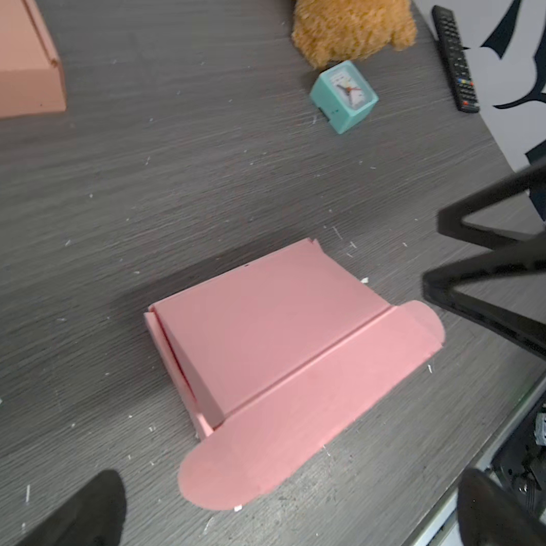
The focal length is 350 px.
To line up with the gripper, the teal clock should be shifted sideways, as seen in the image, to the left.
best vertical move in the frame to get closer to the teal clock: up
